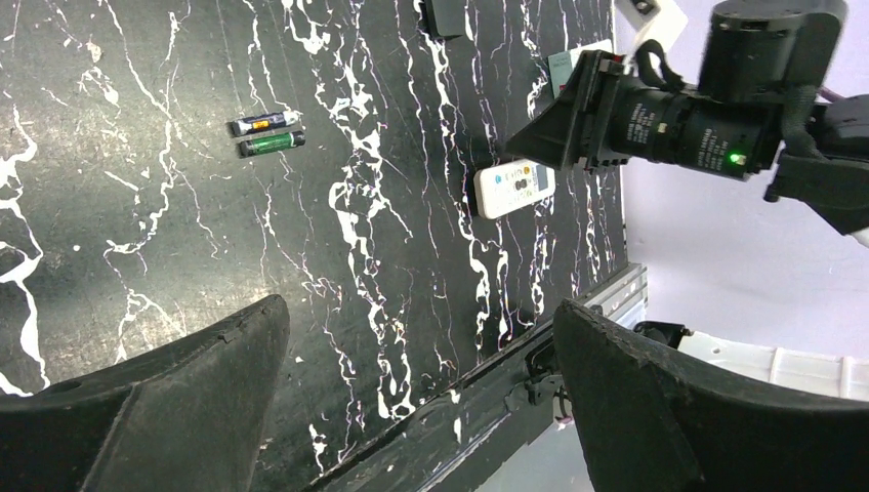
Distance the end effector must still advance to draw even with the green battery seen at (288, 140), in inches? A rough figure will do.
6 in or so.
is the green battery seen at (288, 140) more right than the gripper fingers
Reply YES or NO.
NO.
Is the fingertip distance to the remote control seen at (511, 185) shorter than 8 in? Reply YES or NO.
NO.
